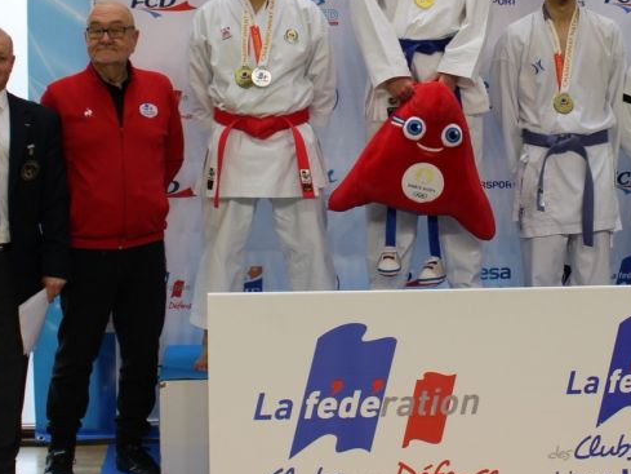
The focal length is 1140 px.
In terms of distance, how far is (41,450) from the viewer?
465 centimetres

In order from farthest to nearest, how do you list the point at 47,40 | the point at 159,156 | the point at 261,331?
the point at 47,40 → the point at 159,156 → the point at 261,331

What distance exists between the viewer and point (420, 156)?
4.05m

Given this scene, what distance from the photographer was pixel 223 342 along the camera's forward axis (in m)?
3.35

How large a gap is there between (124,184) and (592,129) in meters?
1.76

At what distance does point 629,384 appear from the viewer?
3.38m

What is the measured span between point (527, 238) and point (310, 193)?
865mm

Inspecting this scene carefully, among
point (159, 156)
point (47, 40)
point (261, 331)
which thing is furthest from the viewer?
point (47, 40)

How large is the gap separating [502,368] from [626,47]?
6.49 ft

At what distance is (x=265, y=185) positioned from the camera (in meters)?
4.23

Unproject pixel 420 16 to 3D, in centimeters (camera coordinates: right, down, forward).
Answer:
(39, -83, 423)

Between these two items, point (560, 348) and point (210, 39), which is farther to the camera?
point (210, 39)

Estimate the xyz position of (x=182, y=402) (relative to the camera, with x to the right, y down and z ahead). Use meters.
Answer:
(-0.46, 0.58, 4.03)

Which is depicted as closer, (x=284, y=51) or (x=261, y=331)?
(x=261, y=331)

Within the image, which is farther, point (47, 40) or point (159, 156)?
point (47, 40)

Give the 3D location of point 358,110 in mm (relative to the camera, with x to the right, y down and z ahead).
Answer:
(179, -533, 4783)

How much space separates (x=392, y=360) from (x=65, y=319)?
1.24m

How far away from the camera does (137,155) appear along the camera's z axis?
3.89 metres

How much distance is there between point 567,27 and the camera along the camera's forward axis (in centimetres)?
432

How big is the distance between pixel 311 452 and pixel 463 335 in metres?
0.57

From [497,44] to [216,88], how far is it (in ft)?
3.63

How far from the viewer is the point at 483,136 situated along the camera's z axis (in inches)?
180

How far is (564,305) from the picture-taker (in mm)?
3367
